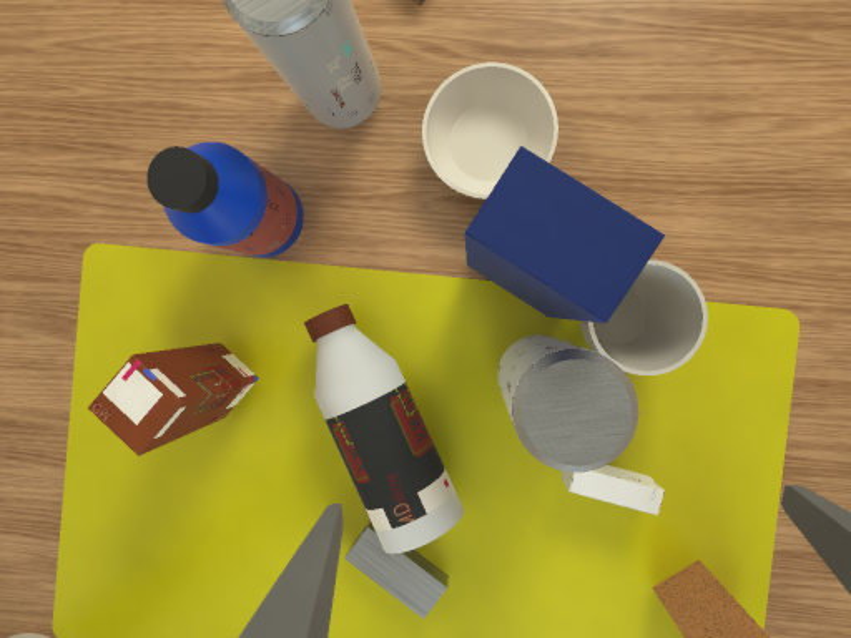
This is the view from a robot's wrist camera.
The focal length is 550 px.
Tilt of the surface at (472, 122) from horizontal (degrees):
0
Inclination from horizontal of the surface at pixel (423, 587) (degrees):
0
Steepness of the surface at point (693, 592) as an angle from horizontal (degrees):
90
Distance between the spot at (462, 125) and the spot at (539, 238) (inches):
7
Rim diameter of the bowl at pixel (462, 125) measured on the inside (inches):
3
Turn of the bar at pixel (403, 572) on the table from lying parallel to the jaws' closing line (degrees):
38
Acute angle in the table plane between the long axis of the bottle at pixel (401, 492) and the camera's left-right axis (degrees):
65
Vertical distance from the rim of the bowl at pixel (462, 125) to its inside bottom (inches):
1
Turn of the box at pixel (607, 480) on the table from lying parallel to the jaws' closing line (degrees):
16
